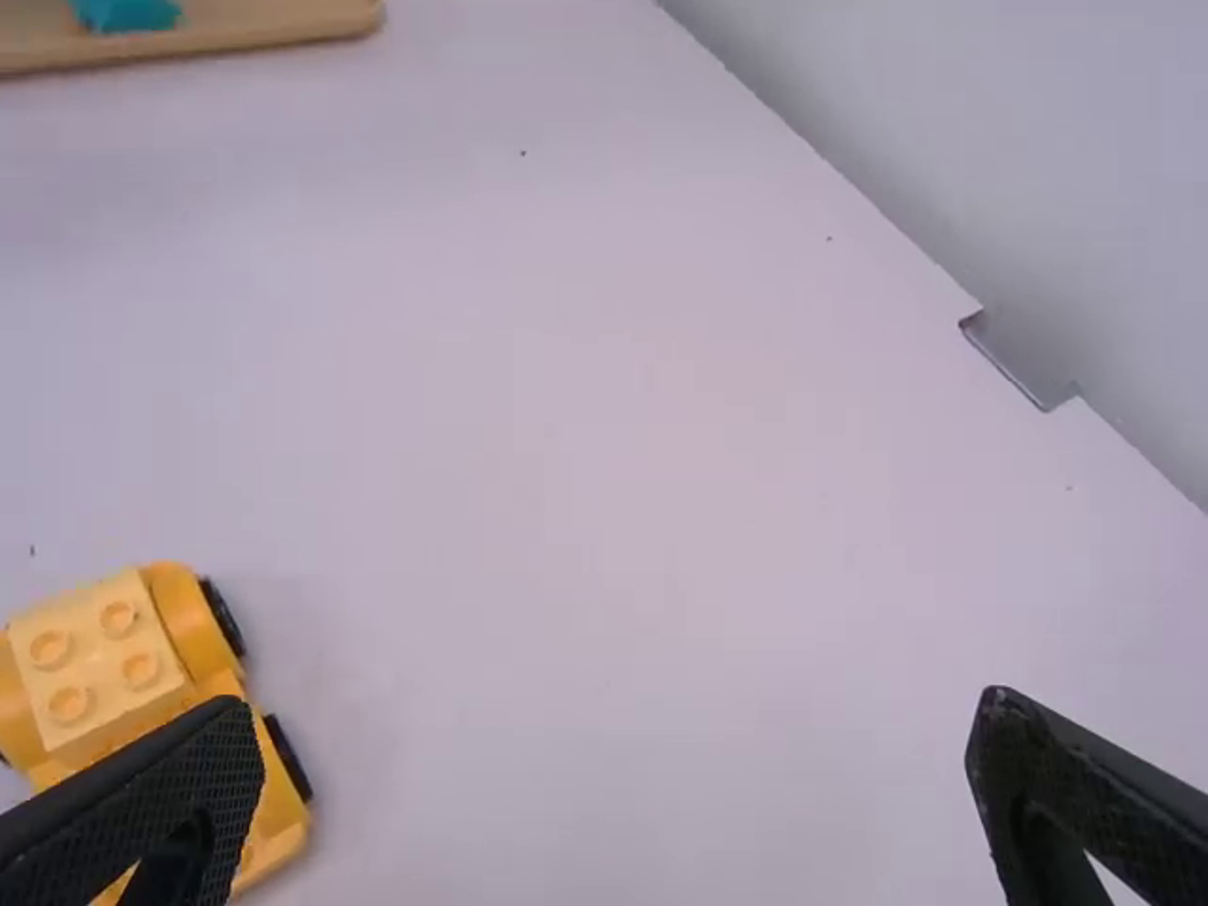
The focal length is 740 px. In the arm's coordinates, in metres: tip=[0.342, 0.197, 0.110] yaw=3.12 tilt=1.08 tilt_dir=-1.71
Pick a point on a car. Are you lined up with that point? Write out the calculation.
Car: pixel (102, 661)
Spot straight below the gripper: (508, 868)
Gap right in the image ~ -0.110 m
Gap up in the image ~ 0.040 m
Image right, in the arm's axes = (cos(yaw), sin(yaw)) = (cos(3.12), sin(3.12)) = (-1.000, 0.022)
Image up, in the arm's axes = (-sin(yaw), cos(yaw)) = (-0.022, -1.000)
Move = gap right * image right + gap up * image up = -0.110 * (-1.000, 0.022) + 0.040 * (-0.022, -1.000) = (0.109, -0.042) m
New position = tip + move = (0.342, 0.197) + (0.109, -0.042) = (0.451, 0.155) m
Distance to move = sqrt(0.109**2 + (-0.042)**2) = 0.117 m
Lined up (within 0.02 m)? 0.117 >= 0.02, so no
